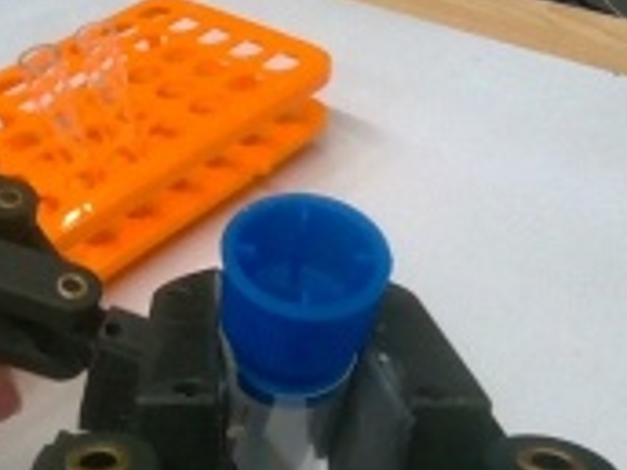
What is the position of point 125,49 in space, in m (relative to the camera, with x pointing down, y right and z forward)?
(-0.090, -0.092, 0.384)

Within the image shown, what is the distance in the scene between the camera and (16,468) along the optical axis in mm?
256

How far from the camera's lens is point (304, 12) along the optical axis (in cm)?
50.8

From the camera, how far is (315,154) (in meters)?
0.392

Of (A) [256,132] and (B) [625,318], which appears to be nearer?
(B) [625,318]

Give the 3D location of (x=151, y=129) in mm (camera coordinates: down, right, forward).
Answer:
(-44, -69, 330)

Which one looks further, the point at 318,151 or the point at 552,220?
the point at 318,151

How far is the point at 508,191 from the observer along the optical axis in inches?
14.34

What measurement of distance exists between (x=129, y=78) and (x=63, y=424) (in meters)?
0.171

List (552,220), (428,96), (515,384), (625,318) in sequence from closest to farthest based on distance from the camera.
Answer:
(515,384) → (625,318) → (552,220) → (428,96)

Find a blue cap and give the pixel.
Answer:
(308, 289)

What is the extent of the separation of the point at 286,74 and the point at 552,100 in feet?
0.467

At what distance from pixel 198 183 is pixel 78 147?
0.176 ft

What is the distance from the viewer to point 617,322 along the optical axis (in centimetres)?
30.4

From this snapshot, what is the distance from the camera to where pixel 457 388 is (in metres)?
0.078

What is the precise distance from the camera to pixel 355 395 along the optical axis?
89 millimetres

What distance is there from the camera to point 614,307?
30.9 centimetres

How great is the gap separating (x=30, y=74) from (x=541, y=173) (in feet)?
0.767
